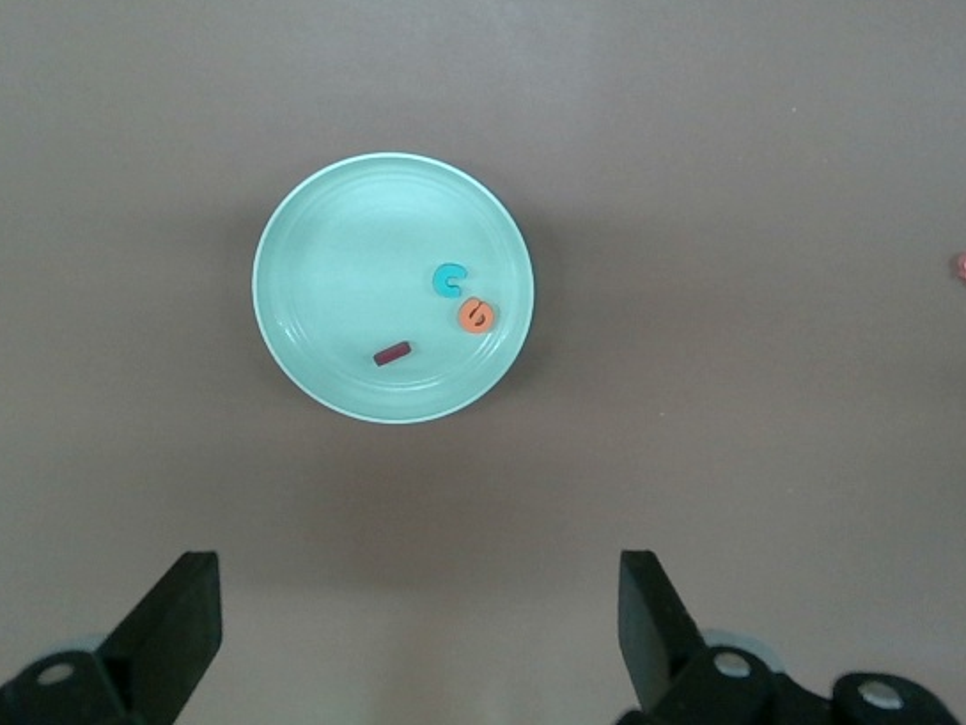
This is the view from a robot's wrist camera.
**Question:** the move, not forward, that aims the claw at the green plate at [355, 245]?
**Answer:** 6.9 cm to the left and 7.7 cm up

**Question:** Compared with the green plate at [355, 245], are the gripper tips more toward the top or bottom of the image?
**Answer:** Bottom

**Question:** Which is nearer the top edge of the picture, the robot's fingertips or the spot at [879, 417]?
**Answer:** The spot at [879, 417]

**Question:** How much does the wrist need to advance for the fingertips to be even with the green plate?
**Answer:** Approx. 33.9 cm

